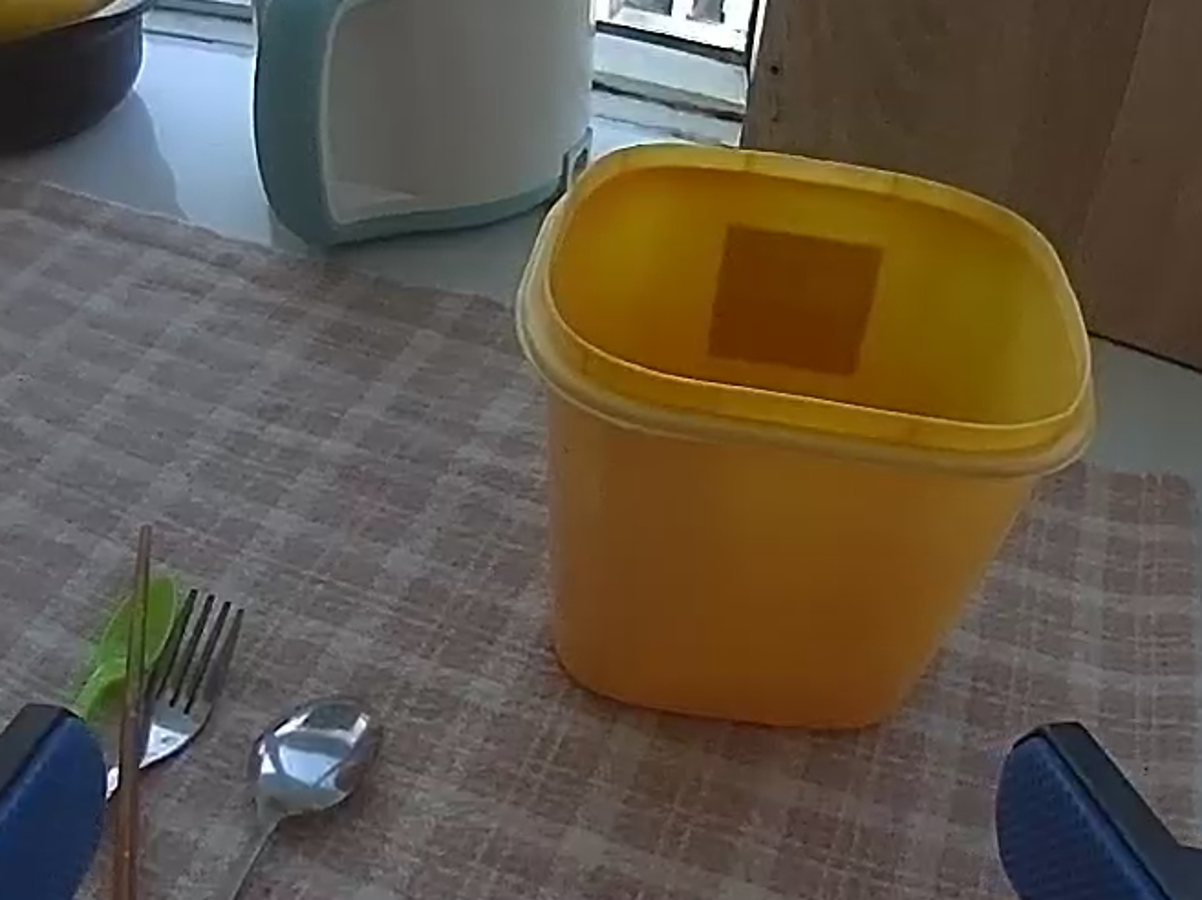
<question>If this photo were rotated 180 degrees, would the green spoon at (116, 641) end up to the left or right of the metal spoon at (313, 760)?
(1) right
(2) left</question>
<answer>(1) right</answer>
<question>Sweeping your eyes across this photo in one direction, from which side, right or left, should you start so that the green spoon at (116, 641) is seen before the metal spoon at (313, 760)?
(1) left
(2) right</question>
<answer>(1) left</answer>
